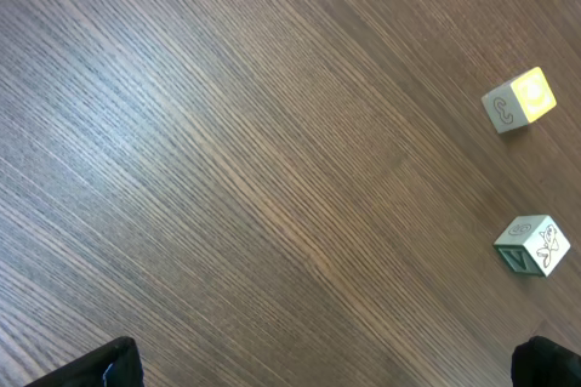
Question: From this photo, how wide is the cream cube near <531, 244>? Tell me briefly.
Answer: roughly 4.2 centimeters

